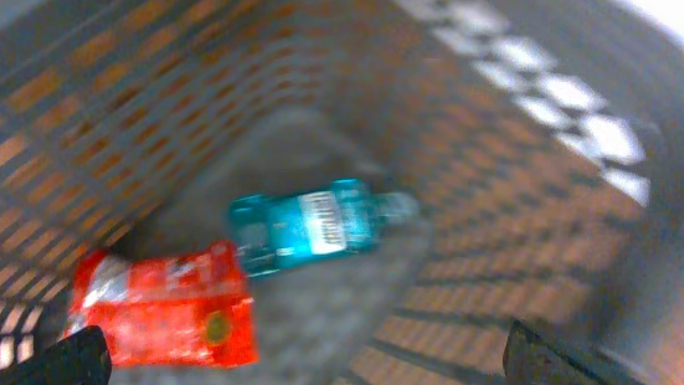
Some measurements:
With zero at the image's left edge, would a horizontal ruler reading at the teal Listerine bottle at pixel column 307, row 227 exceed one at the red pack?
A) yes
B) no
A)

Moving a pointer leftward across the image, is the teal Listerine bottle at pixel column 307, row 227 reached after the red pack?
A) no
B) yes
A)

If the photo were rotated 90 degrees clockwise, which would be further right: the red pack or the teal Listerine bottle at pixel column 307, row 227?
A) the teal Listerine bottle
B) the red pack
A)

